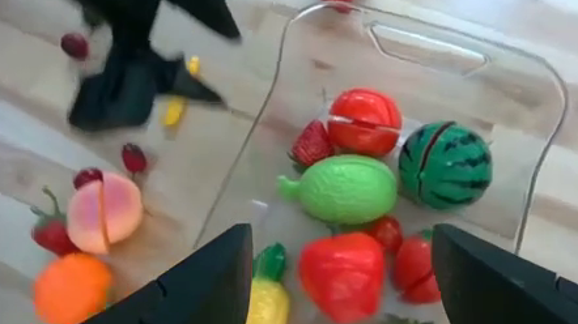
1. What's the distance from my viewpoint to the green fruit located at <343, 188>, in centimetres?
28.3 cm.
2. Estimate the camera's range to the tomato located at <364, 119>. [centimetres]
29.8 cm.
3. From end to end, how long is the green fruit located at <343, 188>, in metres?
0.085 m.
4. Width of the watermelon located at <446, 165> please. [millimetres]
59 mm.
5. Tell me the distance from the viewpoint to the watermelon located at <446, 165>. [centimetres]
26.4 cm.
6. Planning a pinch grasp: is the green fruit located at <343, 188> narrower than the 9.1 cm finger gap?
Yep.
